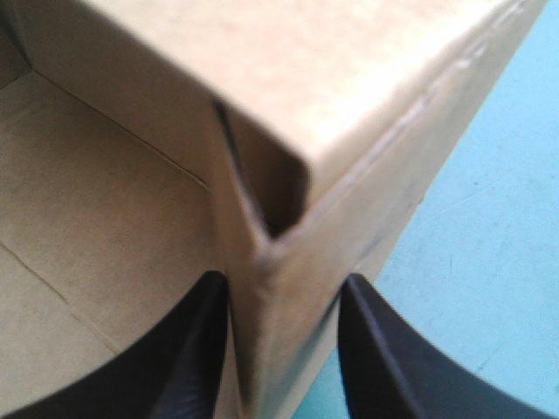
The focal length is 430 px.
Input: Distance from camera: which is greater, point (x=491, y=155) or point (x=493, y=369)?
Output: Point (x=491, y=155)
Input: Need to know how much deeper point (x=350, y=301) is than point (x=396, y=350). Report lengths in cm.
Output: 2.2 centimetres
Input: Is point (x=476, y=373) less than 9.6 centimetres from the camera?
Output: No
